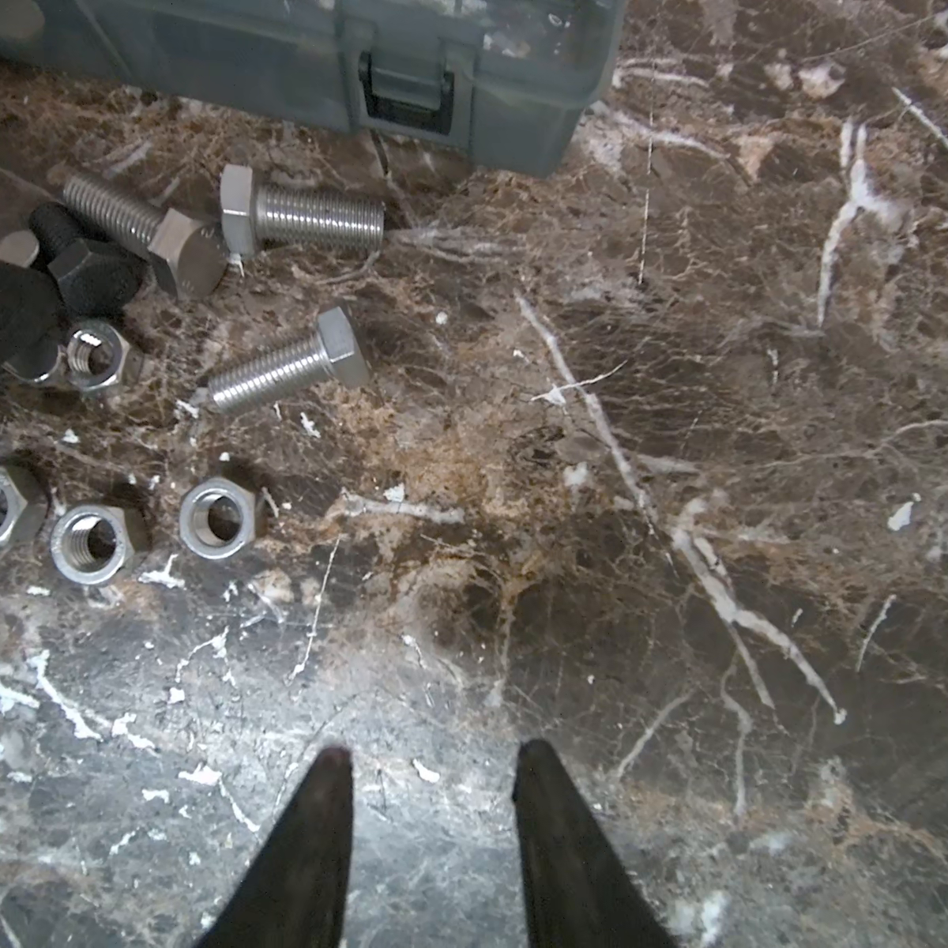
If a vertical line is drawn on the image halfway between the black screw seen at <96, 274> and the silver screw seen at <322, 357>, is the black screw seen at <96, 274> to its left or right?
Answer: Left
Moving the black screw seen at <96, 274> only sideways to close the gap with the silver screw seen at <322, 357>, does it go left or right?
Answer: Right
